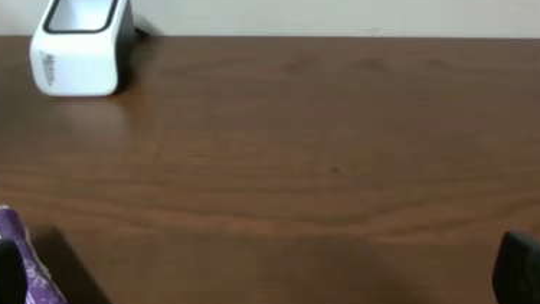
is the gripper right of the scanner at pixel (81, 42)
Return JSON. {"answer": true}
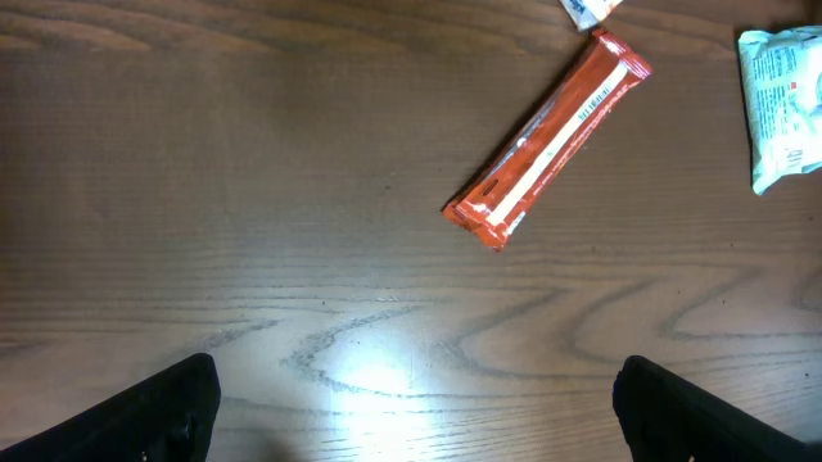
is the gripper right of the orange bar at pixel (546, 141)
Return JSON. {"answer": false}
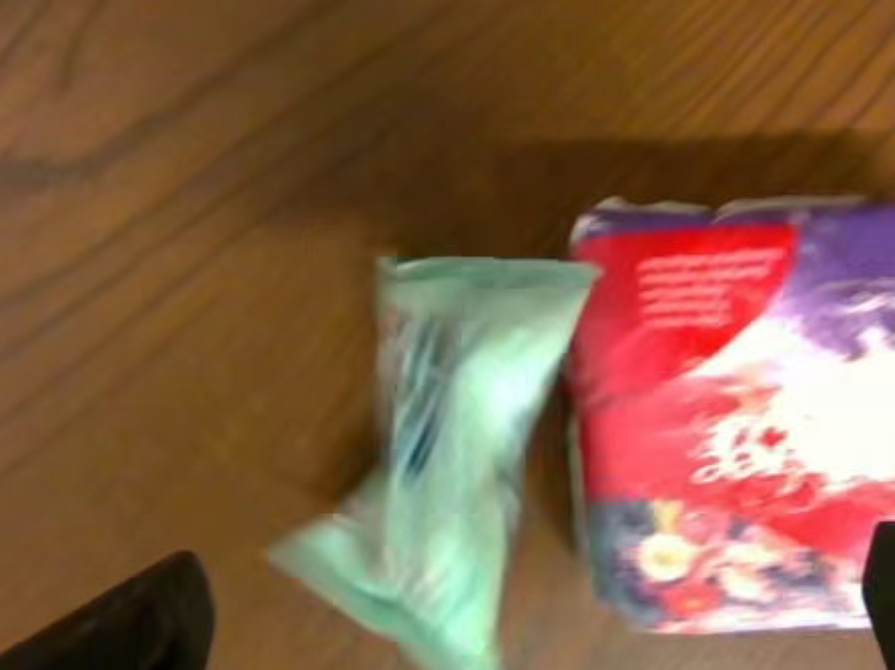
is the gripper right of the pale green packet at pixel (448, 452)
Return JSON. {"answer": true}
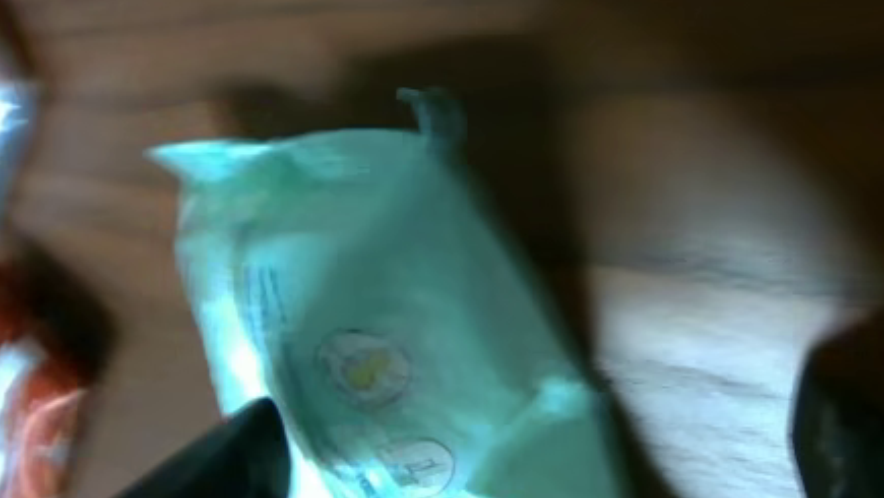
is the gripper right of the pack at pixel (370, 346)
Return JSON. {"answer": true}
